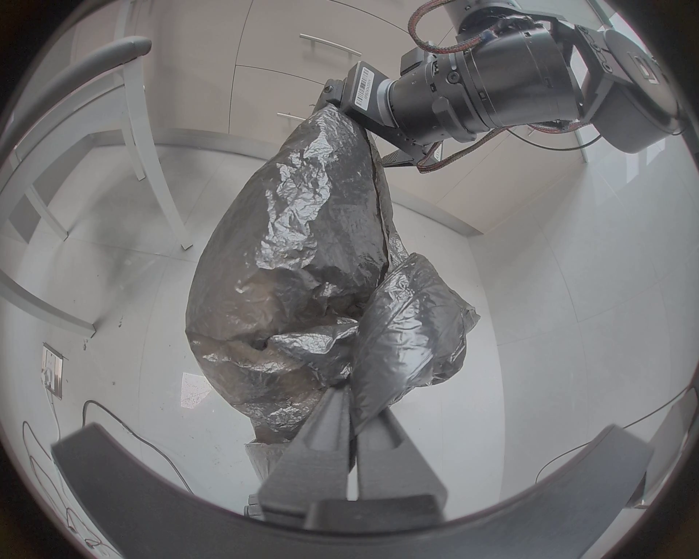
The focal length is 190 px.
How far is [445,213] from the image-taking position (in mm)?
852

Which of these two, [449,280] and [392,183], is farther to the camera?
[449,280]

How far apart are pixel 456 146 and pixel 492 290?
2.316ft

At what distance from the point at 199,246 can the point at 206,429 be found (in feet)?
1.386

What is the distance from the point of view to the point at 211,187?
0.474m

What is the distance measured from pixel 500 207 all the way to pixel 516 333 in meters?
0.594

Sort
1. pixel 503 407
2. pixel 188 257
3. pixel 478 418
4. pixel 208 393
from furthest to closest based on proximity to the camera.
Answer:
pixel 503 407, pixel 478 418, pixel 188 257, pixel 208 393

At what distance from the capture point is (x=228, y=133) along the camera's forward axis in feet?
1.445

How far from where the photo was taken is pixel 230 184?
0.506m

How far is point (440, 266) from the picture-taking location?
2.534 ft

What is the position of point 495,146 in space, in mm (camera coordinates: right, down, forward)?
(506, -462, 459)

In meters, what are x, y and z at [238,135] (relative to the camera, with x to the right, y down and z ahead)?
(-0.354, -0.464, 0.456)

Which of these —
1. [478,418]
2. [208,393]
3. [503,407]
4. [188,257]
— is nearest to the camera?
[208,393]

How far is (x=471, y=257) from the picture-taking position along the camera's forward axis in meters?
0.942

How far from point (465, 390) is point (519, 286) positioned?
1.765 feet

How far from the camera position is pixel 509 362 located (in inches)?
26.34

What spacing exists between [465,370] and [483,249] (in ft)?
2.178

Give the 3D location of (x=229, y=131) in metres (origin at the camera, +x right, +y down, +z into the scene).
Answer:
(-0.378, -0.473, 0.435)

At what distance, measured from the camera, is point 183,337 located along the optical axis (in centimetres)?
31.2

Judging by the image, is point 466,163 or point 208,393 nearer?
point 208,393

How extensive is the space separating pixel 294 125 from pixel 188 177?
1.261 ft

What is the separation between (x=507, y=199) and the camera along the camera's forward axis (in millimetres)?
658

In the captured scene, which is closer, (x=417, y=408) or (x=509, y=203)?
(x=417, y=408)
